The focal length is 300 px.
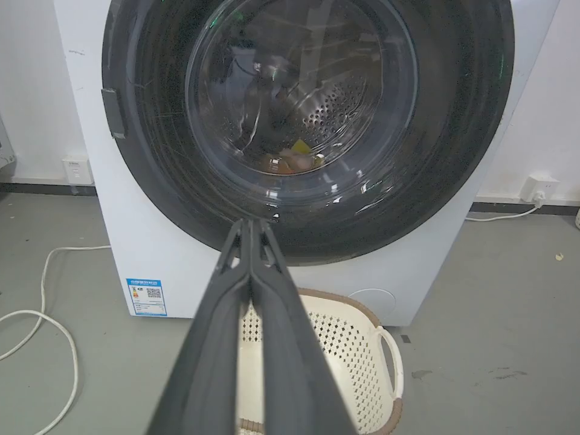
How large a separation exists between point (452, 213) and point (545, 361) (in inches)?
18.14

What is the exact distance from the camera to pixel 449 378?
628 mm

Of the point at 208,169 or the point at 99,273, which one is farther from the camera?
the point at 99,273

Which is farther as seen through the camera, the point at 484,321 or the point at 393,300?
the point at 484,321

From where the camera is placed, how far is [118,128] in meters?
0.36

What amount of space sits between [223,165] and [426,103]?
295 mm

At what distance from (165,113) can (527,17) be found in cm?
46.8

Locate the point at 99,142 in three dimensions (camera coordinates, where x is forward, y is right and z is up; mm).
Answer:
(398, -278, 109)

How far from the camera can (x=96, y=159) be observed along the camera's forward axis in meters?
0.41

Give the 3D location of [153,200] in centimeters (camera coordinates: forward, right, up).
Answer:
(42.7, -20.6, 2.5)

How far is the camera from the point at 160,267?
1.762ft

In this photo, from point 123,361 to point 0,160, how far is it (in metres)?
0.88

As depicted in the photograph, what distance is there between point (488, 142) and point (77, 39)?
53.7 cm

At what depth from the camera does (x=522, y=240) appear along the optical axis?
107.4 cm

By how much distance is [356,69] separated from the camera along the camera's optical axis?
0.41 metres

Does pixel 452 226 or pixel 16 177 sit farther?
pixel 16 177

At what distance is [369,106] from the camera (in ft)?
1.44

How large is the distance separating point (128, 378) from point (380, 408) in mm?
446

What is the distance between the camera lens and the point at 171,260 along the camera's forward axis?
1.741 ft

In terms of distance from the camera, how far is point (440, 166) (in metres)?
0.42

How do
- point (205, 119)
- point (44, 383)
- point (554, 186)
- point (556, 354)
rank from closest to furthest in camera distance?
point (205, 119) < point (44, 383) < point (556, 354) < point (554, 186)

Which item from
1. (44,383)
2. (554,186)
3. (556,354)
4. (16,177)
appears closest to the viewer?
(44,383)

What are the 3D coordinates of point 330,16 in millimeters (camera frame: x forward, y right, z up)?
(363, 50, 250)
